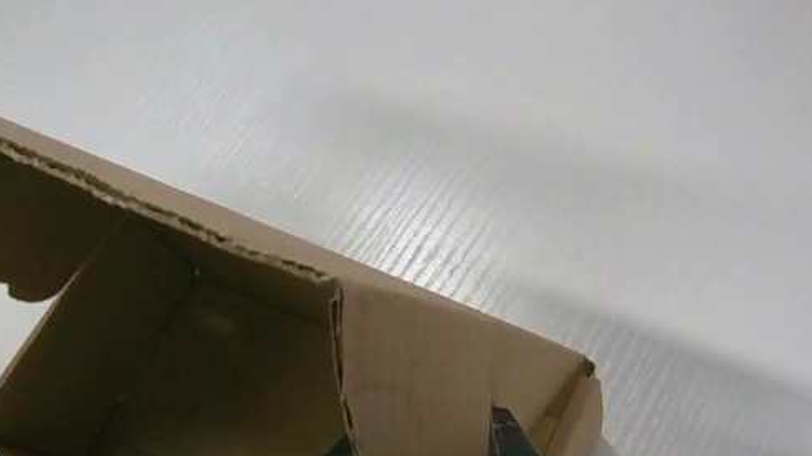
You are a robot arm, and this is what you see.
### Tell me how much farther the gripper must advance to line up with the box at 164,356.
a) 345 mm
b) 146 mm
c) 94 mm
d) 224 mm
c

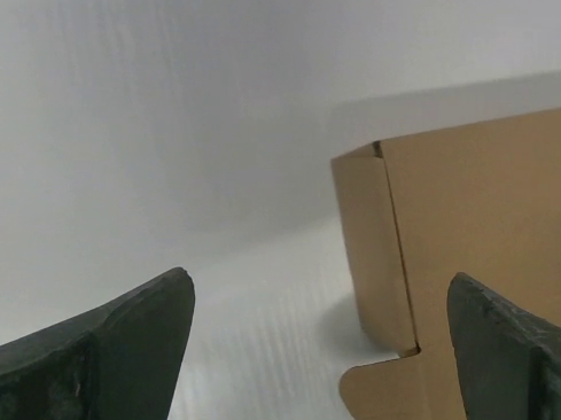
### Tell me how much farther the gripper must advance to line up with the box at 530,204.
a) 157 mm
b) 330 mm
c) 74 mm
c

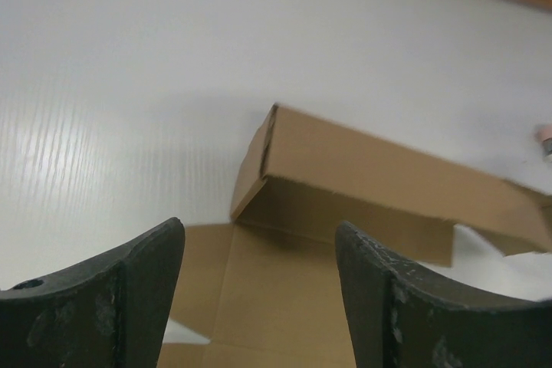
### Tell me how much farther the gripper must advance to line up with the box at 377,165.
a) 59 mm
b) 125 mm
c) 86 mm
a

